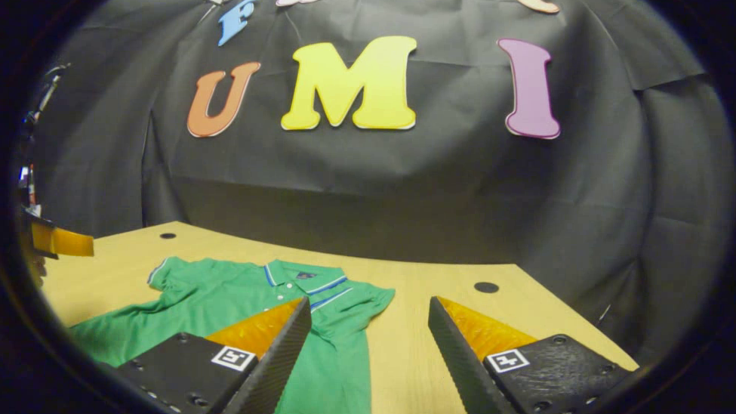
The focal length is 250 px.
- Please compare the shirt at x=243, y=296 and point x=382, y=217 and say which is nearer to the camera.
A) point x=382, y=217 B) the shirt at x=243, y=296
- B
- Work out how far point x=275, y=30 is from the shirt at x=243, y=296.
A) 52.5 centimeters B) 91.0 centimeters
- B
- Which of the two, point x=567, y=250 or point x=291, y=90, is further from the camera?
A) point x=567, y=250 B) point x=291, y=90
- B
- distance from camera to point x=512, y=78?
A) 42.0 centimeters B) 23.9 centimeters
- A
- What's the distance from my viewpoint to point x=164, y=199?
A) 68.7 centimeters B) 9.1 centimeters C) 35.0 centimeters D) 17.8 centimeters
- A
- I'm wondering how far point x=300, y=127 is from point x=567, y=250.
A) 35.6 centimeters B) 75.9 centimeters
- B
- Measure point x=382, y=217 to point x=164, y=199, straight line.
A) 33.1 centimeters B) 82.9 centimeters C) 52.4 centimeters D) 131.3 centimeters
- B
